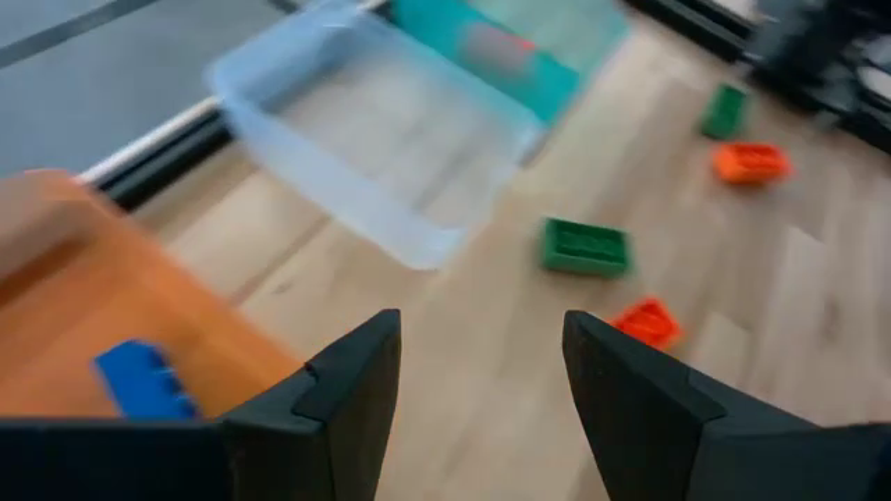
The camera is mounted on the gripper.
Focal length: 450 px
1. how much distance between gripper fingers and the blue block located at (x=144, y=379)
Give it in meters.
roughly 0.190m
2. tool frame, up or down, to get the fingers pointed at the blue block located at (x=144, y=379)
down
